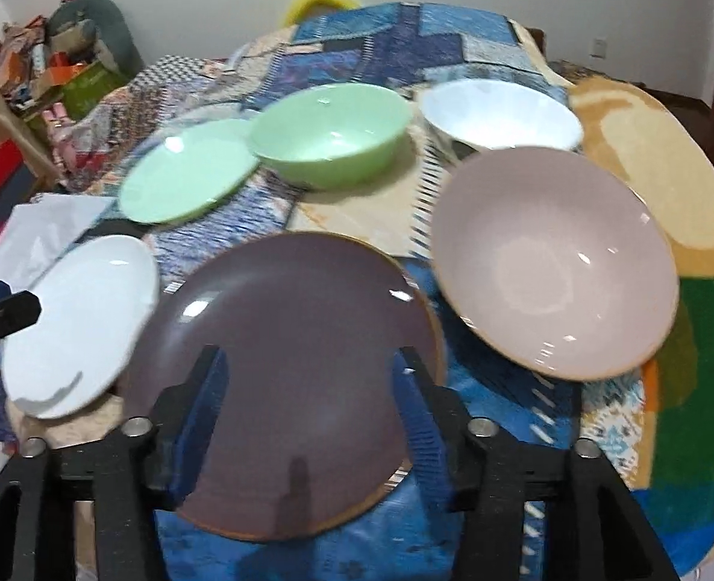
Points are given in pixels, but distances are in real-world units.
Q1. How far do you reckon the spot at 513,85 is from the spot at 357,436?
A1. 346 millimetres.

Q2. Identify the one closer to the camera: the spot at 524,212 or the spot at 209,225.
A2. The spot at 524,212.

Q3. Can the camera see the green bowl right now?
A3. Yes.

Q4. For the white plate near 81,324 and the spot at 101,371, which is farther from the camera? (Use unknown if it's out of view.)
A4. The white plate near 81,324.

Q5. Where in the image can you see the pink bowl? (Use unknown if it's out of view.)
A5. 552,257

